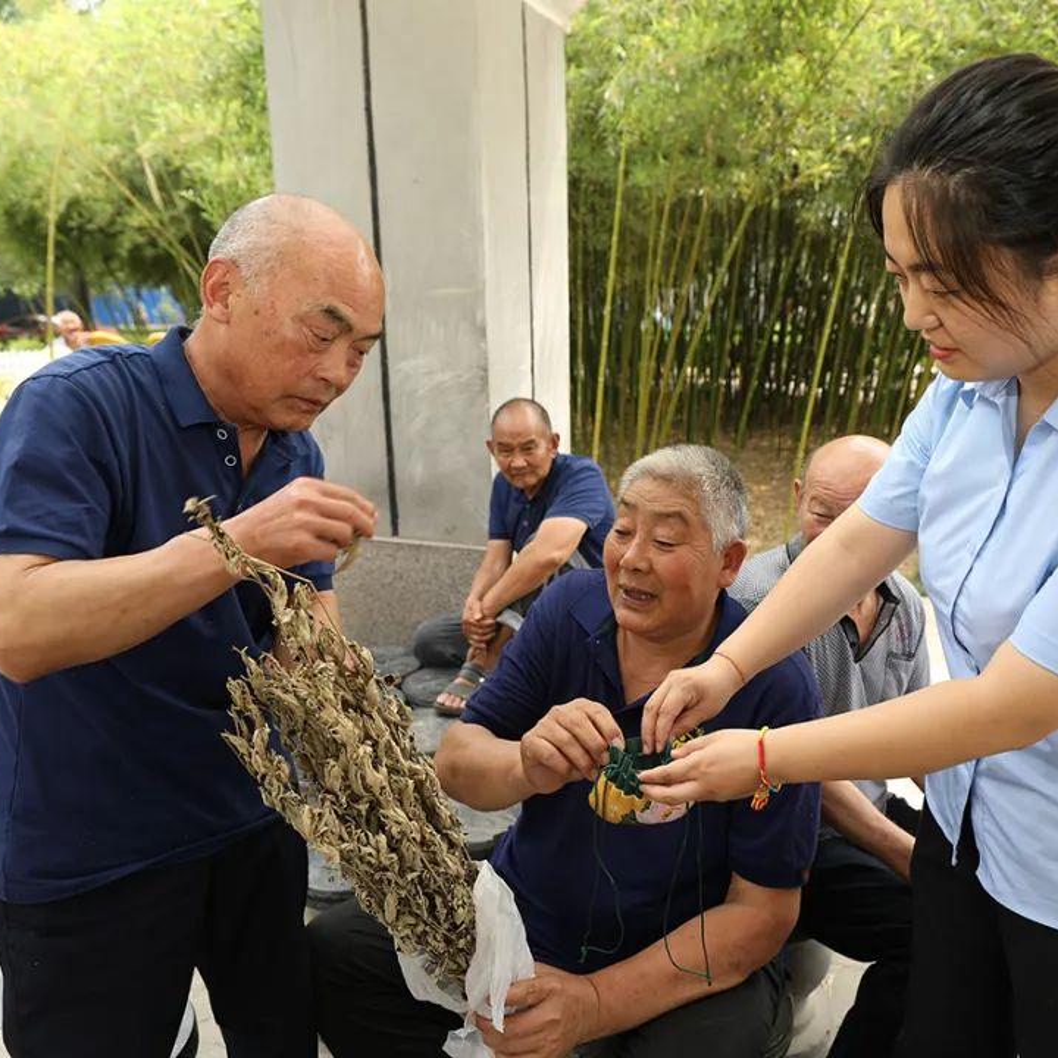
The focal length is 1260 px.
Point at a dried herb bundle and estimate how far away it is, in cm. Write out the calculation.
Location: (351, 772)
Edges: (200, 500), (462, 980)
Apparent span = sqrt((462 - 200)^2 + (980 - 500)^2) = 547 px
True span: about 51.2 cm
Depth = focal length * true span / apparent span = 1260 * 51.2 / 547 = 117.9 cm
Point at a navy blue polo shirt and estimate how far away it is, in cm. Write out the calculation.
Location: (141, 700)
Edges: (93, 885), (135, 347)
Apparent span = sqrt((135 - 93)^2 + (885 - 347)^2) = 540 px
True span: about 51.7 cm
Depth = focal length * true span / apparent span = 1260 * 51.7 / 540 = 120.6 cm
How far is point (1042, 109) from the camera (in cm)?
92.6
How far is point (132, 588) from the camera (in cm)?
104.7
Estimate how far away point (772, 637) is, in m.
1.261
